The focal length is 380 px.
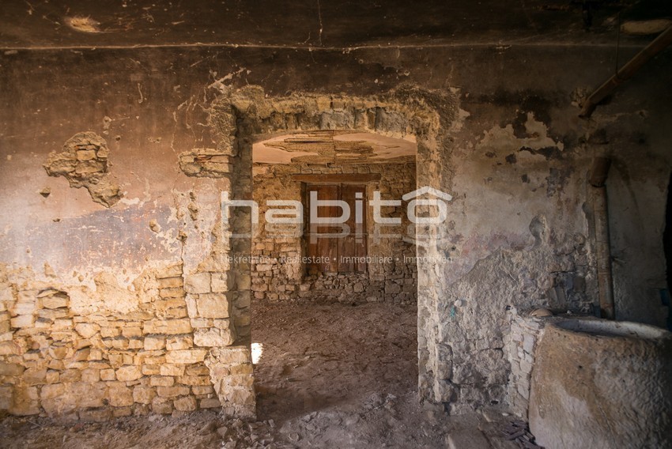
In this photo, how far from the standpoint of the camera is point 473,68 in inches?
117

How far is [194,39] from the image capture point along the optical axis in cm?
287

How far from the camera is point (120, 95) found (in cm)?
295

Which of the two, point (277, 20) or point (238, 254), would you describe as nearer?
point (277, 20)

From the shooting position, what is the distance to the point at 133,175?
2.94m

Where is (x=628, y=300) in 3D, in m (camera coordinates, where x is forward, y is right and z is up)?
(2.89, 2.24, -0.58)

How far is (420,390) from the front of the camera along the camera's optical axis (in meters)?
3.07

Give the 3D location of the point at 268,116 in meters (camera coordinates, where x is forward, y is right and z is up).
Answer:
(3.16, -0.57, 0.90)

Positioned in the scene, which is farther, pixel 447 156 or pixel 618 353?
pixel 447 156

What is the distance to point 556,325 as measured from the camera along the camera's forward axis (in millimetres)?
2506

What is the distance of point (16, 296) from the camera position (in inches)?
114

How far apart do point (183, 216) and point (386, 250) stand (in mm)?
4799

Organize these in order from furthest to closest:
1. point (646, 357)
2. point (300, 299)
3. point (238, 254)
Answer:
point (300, 299) > point (238, 254) > point (646, 357)

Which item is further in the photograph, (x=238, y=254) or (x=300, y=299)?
(x=300, y=299)

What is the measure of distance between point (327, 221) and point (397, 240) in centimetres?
140

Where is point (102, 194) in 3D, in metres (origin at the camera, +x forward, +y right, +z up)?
(2.93, -1.81, 0.24)

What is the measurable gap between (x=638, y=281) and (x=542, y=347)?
1.15 m

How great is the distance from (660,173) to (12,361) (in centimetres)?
519

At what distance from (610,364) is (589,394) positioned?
205 millimetres

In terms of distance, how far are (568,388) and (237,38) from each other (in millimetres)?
3229

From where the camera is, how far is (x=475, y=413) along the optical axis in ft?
9.53

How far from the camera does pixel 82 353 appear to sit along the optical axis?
290 cm

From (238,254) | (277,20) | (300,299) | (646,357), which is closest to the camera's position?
(646,357)
